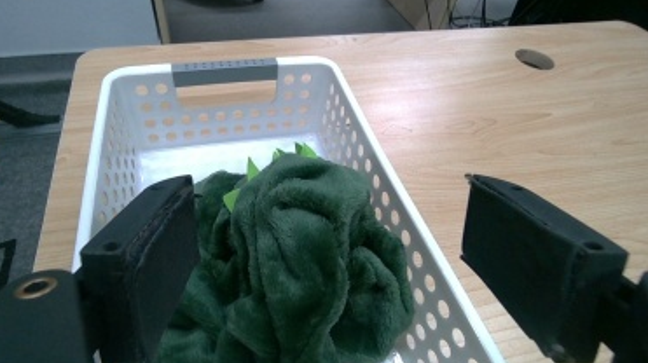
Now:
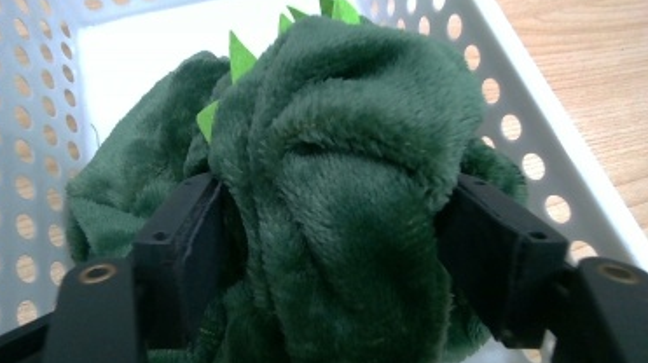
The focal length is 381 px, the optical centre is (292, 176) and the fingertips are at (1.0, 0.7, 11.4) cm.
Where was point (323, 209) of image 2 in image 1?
[288, 229]
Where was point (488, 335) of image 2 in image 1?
[389, 346]
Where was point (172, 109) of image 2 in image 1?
[205, 198]
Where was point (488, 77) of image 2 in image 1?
[383, 191]
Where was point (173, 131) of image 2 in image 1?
[205, 210]
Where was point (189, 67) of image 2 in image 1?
[216, 176]
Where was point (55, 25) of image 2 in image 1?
[130, 147]
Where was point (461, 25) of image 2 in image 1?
[371, 164]
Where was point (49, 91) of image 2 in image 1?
[125, 185]
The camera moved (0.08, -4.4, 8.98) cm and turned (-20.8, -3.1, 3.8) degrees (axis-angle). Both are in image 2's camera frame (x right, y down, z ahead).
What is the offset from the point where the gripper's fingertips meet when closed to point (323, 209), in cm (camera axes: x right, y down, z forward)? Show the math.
In image 1: (288, 229)
Lens distortion: small
Corrected for the turn = (288, 229) rotated by (20.8, 3.1, -3.8) degrees = (308, 88)
Disparity in y = 88 - 209 = -121 px
Pixels from centre = 88 - 176 = -88 px
Depth = (focal length * move down - pixels from centre * move ahead) / disparity = (381 * (-4.4) - (-88) * 8.98) / (-121) = (-1676.4 - (-790.24)) / (-121) = -886.16 / (-121) = 7.3 cm
Right of the camera = (x - centre x) * depth / focal length = (323 - 292) * 7.3 / 381 = 0.6 cm
Down from the camera = (y - centre y) * depth / focal length = (209 - 176) * 7.3 / 381 = 0.6 cm
From the fingertips = (right, down, depth) - fingertips = (0.6, 0.6, 7.3) - (1.0, 0.7, 11.4) = (-0.4, -0.1, -4.1) cm
Would the fingertips close on that exact spot? maybe
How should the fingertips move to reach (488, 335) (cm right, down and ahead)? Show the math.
In image 1: (389, 346)
Lens distortion: small
Corrected for the turn = (389, 346) rotated by (20.8, 3.1, -3.8) degrees = (408, 192)
Disparity in y = 192 - 335 = -143 px
Pixels from centre = 192 - 176 = 16 px
Depth = (focal length * move down - pixels from centre * move ahead) / disparity = (381 * (-4.4) - 16 * 8.98) / (-143) = (-1676.4 - 143.68) / (-143) = -1820.08 / (-143) = 12.7 cm
Right of the camera = (x - centre x) * depth / focal length = (488 - 292) * 12.7 / 381 = 6.5 cm
Down from the camera = (y - centre y) * depth / focal length = (335 - 176) * 12.7 / 381 = 5.3 cm
From the fingertips = (right, down, depth) - fingertips = (6.5, 5.3, 12.7) - (1.0, 0.7, 11.4) = (5.5, 4.6, 1.3) cm
Would the fingertips close on that exact spot? no
